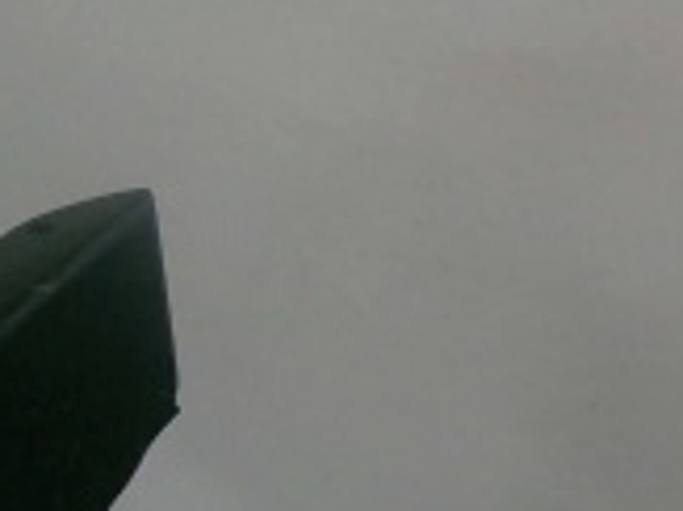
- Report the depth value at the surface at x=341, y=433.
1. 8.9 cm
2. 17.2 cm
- 2.
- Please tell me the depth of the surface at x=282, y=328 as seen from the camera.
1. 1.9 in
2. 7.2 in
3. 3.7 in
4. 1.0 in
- 2.
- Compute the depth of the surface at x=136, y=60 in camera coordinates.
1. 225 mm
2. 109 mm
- 1.
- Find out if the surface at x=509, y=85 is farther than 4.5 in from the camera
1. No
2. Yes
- 2.
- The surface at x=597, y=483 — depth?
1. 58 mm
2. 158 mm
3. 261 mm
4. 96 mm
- 2.
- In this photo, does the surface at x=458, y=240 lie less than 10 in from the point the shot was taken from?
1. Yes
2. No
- 1.
